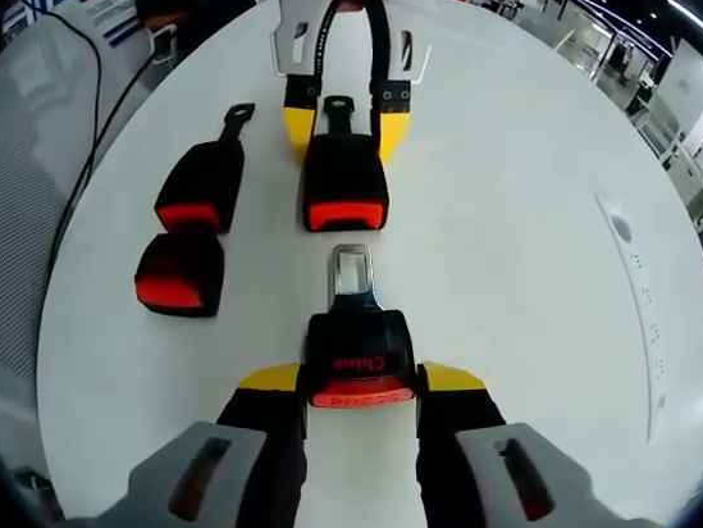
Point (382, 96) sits 15.0 centimetres from the camera.
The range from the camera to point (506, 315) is 15.6 centimetres.
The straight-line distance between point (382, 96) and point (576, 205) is 23.7 centimetres.
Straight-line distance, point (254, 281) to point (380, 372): 8.9 centimetres.
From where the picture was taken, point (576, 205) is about 21.2 centimetres away.
